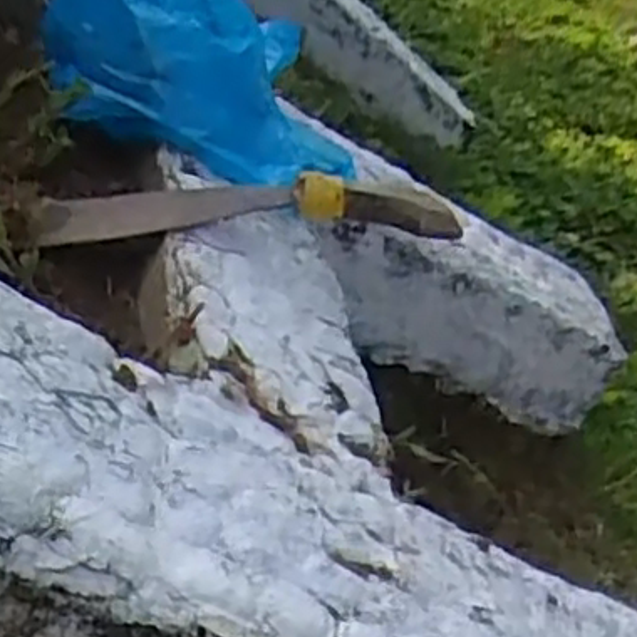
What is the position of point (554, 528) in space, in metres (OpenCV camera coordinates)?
(0.271, 0.245, 1.218)

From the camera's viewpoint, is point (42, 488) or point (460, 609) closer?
point (42, 488)

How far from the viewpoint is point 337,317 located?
0.729 m

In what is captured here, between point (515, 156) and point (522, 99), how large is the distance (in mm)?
350

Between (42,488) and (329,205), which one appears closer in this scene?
(42,488)

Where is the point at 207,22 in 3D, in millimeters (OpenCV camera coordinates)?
(-84, -217, 783)

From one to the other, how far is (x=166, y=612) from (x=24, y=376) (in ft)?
0.407

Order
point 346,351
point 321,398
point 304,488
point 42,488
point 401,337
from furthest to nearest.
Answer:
point 401,337 → point 346,351 → point 321,398 → point 304,488 → point 42,488

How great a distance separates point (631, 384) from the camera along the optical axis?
160.5cm

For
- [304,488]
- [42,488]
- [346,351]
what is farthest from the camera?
[346,351]

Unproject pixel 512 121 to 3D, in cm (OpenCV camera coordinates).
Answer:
(41.2, -42.0, 236.3)

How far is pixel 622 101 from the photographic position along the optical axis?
265.6 cm

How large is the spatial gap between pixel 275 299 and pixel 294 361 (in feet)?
0.208

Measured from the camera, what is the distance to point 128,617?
41.4 cm

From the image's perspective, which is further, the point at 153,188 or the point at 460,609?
the point at 153,188

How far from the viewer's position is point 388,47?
1663 millimetres

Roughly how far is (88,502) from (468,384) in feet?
2.543

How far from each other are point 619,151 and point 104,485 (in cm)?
216.7

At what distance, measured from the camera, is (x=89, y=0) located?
0.765 meters

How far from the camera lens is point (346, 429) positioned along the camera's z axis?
2.053 feet

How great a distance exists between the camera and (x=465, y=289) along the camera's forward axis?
1065 mm

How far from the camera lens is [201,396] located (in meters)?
0.546

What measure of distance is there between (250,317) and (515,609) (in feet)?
0.773
